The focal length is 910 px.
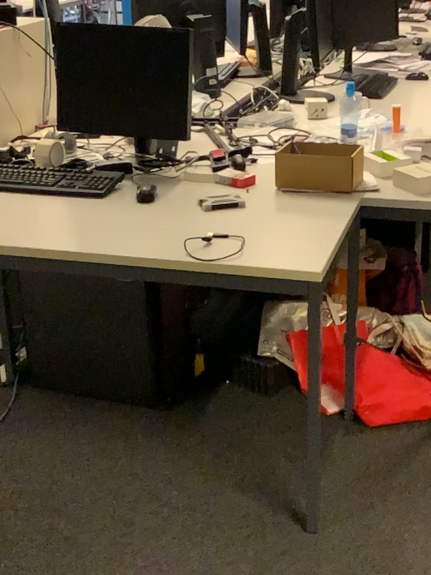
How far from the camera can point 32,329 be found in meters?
3.07

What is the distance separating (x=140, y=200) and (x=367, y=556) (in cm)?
114

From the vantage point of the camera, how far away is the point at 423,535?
7.63ft

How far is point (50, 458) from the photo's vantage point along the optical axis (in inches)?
107

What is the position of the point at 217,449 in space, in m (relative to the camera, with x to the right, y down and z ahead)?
(0.01, 0.48, 2.74)

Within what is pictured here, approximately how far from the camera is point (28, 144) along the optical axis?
10.0 feet

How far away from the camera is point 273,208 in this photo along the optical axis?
2.51 meters

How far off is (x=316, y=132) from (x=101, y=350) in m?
1.12

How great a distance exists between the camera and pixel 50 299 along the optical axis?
300cm

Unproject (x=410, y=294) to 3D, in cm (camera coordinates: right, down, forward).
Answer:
(64, 2, 294)

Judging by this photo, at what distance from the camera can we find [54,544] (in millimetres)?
2361

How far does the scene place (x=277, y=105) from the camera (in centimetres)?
374

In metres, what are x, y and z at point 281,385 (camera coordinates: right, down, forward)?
(0.22, 0.32, 3.04)

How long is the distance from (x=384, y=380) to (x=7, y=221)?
1.28m

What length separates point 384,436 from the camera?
2760 mm
